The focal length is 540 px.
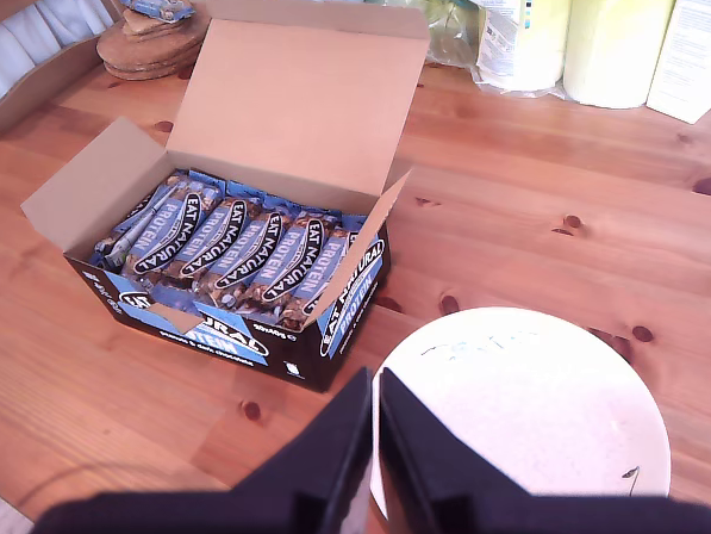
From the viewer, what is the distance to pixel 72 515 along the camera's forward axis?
0.06 m

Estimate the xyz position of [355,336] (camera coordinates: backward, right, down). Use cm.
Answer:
(-45.7, 0.0, 5.9)

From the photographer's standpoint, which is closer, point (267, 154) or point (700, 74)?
point (267, 154)

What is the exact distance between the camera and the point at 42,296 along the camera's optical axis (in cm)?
55.9

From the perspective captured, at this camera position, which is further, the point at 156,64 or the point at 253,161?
the point at 156,64

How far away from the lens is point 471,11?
2.090 ft

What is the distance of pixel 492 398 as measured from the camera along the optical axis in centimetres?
39.5

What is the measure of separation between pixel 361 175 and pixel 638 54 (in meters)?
0.33

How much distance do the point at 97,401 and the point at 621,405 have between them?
411mm

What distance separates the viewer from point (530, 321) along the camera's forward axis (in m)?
0.40

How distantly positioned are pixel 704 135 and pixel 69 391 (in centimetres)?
65.9

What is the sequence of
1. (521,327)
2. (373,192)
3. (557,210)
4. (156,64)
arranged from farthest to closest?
1. (156,64)
2. (557,210)
3. (373,192)
4. (521,327)

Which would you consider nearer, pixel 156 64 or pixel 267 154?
pixel 267 154

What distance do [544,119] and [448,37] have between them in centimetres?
17.1

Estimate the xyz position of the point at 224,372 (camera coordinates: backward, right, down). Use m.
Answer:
(-0.461, -0.111, 0.090)

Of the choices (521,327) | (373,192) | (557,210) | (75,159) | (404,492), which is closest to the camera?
(404,492)

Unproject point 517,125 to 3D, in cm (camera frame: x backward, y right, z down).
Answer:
(-61.3, 18.4, -16.1)

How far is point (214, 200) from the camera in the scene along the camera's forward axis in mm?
513

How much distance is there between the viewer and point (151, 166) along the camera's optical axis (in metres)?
0.52

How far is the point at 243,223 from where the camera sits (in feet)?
1.62

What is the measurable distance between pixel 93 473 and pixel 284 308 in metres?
0.19

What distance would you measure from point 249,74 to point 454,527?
0.51 meters

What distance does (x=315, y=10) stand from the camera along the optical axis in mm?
478
